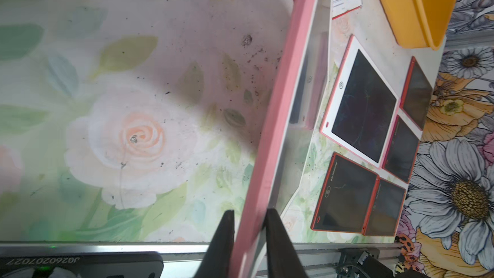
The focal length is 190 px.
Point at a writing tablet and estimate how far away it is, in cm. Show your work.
Position in the image: (382, 221)
Edges: (378, 235), (394, 184)
Apparent span = sqrt((394 - 378)**2 + (235 - 184)**2) = 53 px
Actual span ~ 14.4 cm
Depth = focal length * actual span / apparent span = 190 * 14.4 / 53 = 51.6 cm
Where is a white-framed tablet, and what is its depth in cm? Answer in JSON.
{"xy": [358, 121], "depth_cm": 41.1}
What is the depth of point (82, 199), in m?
0.174
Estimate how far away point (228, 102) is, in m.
0.240
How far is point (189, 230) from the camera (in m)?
0.233
